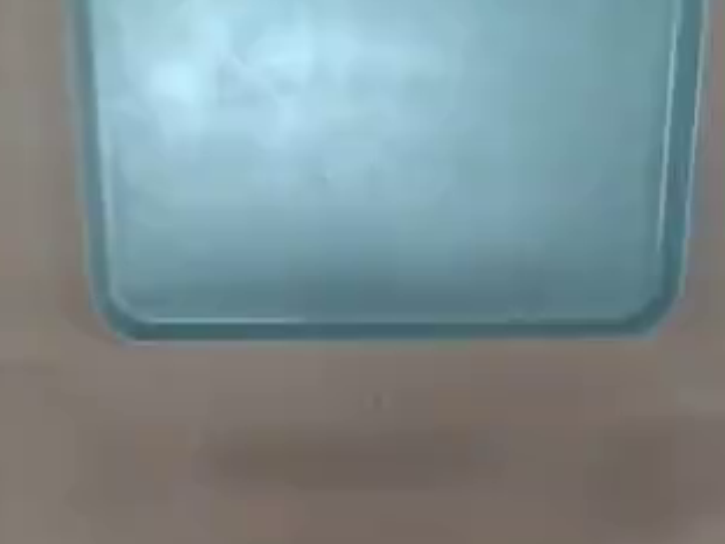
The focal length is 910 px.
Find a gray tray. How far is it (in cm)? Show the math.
Pixel: (385, 113)
Edges: (82, 112), (695, 112)
Size in pixels = 695 − 82 = 613 px
True size ≈ 35.3 cm
Depth = focal length × true size ÷ size in pixels = 910 × 35.3 ÷ 613 = 52.4 cm
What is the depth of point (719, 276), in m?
0.54
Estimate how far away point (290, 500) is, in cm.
57.4
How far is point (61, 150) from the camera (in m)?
0.52
